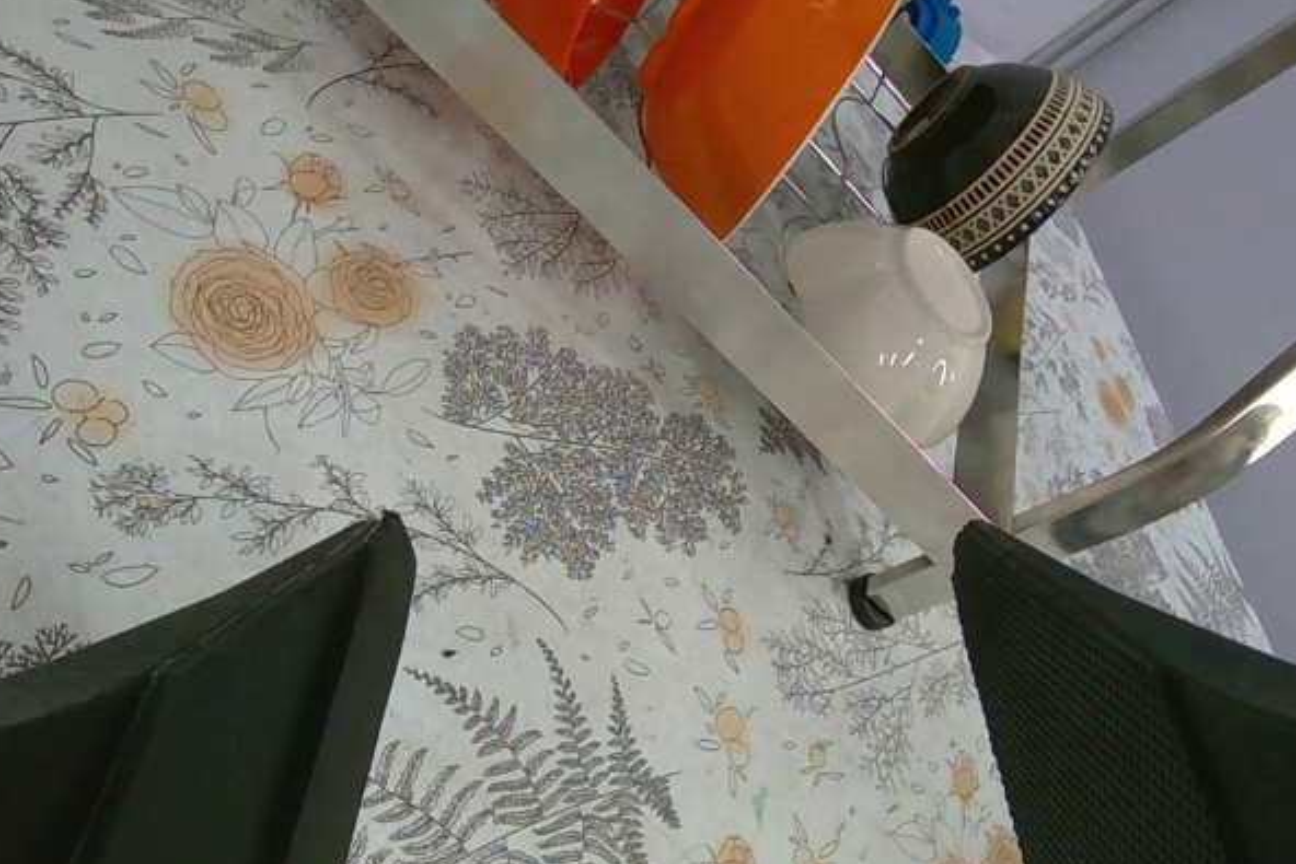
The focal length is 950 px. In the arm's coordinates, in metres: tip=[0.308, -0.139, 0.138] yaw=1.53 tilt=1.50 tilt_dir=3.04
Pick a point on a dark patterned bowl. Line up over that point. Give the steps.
Dark patterned bowl: pixel (992, 141)
Going straight down, the gripper lands at: (335, 713)
Gap right in the picture ≈ 0.192 m
Gap up in the picture ≈ 0.259 m
Picture right, in the arm's axes = (cos(yaw), sin(yaw)) = (cos(1.53), sin(1.53)) = (0.041, 0.999)
Picture up, in the arm's axes = (-sin(yaw), cos(yaw)) = (-0.999, 0.041)
Move = gap right × picture right + gap up × picture up = 0.192 × (0.041, 0.999) + 0.259 × (-0.999, 0.041) = (-0.251, 0.202) m
New position = tip + move = (0.308, -0.139) + (-0.251, 0.202) = (0.057, 0.063) m
Distance to move = √((-0.251)² + 0.202²) = 0.322 m
Lined up before moving (within 0.02 m)? 0.322 ≥ 0.02, so no
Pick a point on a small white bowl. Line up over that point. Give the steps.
Small white bowl: pixel (896, 316)
Going straight down, the gripper lands at: (335, 713)
Gap right in the picture ≈ 0.142 m
Gap up in the picture ≈ 0.152 m
Picture right, in the arm's axes = (cos(yaw), sin(yaw)) = (cos(1.53), sin(1.53)) = (0.041, 0.999)
Picture up, in the arm's axes = (-sin(yaw), cos(yaw)) = (-0.999, 0.041)
Move = gap right × picture right + gap up × picture up = 0.142 × (0.041, 0.999) + 0.152 × (-0.999, 0.041) = (-0.146, 0.148) m
New position = tip + move = (0.308, -0.139) + (-0.146, 0.148) = (0.162, 0.009) m
Distance to move = √((-0.146)² + 0.148²) = 0.208 m
Lined up before moving (within 0.02 m)? 0.208 ≥ 0.02, so no
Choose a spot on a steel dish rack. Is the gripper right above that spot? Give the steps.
Steel dish rack: pixel (631, 200)
Going straight down, the gripper lands at: (335, 713)
Gap right in the picture ≈ 0.032 m
Gap up in the picture ≈ 0.146 m
Picture right, in the arm's axes = (cos(yaw), sin(yaw)) = (cos(1.53), sin(1.53)) = (0.041, 0.999)
Picture up, in the arm's axes = (-sin(yaw), cos(yaw)) = (-0.999, 0.041)
Move = gap right × picture right + gap up × picture up = 0.032 × (0.041, 0.999) + 0.146 × (-0.999, 0.041) = (-0.145, 0.038) m
New position = tip + move = (0.308, -0.139) + (-0.145, 0.038) = (0.163, -0.101) m
Distance to move = √((-0.145)² + 0.038²) = 0.150 m
Lined up (within 0.02 m)? 0.150 ≥ 0.02, so no
